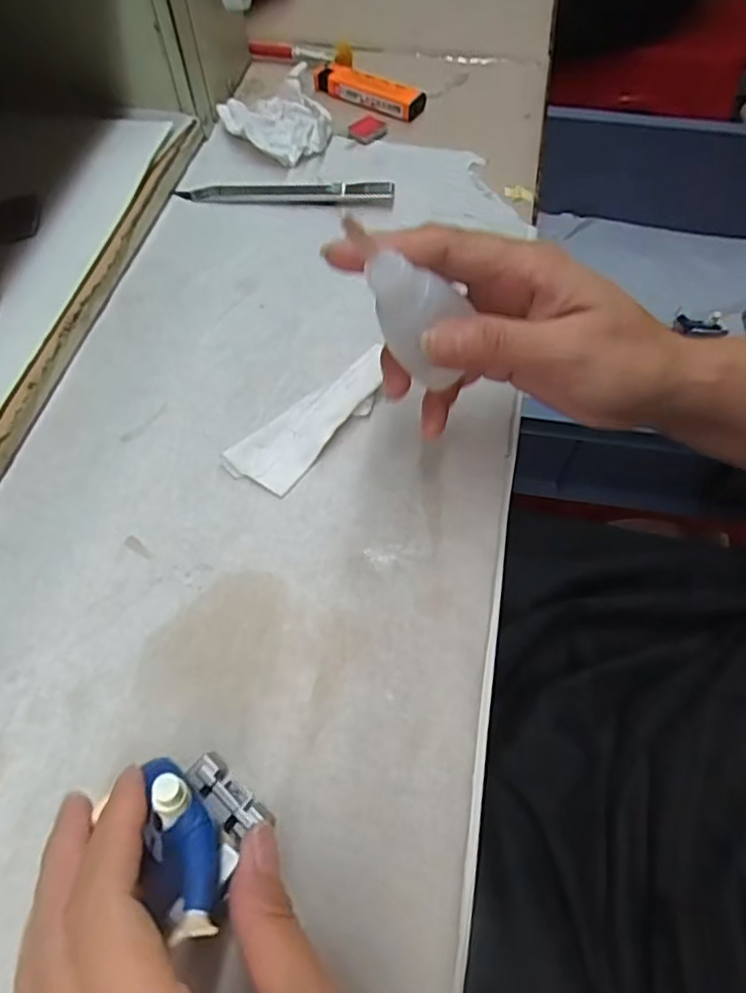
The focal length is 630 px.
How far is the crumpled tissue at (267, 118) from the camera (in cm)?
41.8
